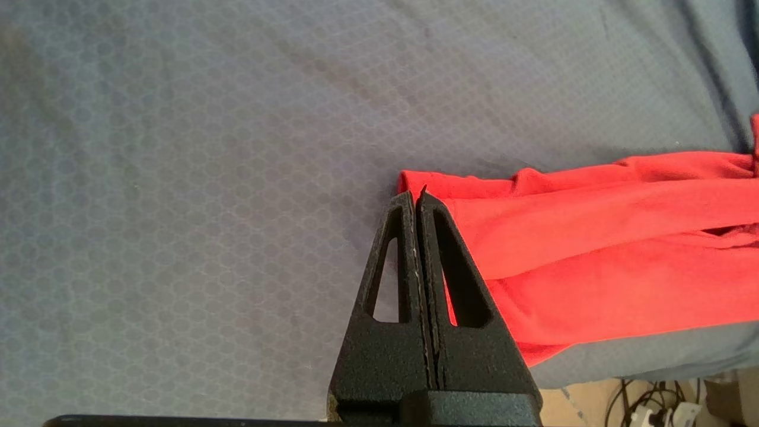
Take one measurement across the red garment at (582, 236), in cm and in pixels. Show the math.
Actual size ≈ 12.1 cm
Edge pixels: (578, 169), (589, 341)
Size in pixels = √((589 - 578)² + (341 - 169)²) = 172 px
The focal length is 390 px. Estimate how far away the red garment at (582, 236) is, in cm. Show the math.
Depth = focal length · actual size / size in pixels = 390 · 12.1 / 172 = 27.4 cm
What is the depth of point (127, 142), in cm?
16.9
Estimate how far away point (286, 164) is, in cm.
19.4
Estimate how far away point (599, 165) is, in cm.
27.7
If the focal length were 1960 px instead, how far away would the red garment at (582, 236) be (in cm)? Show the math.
Depth = focal length · actual size / size in pixels = 1960 · 12.1 / 172 = 137.9 cm
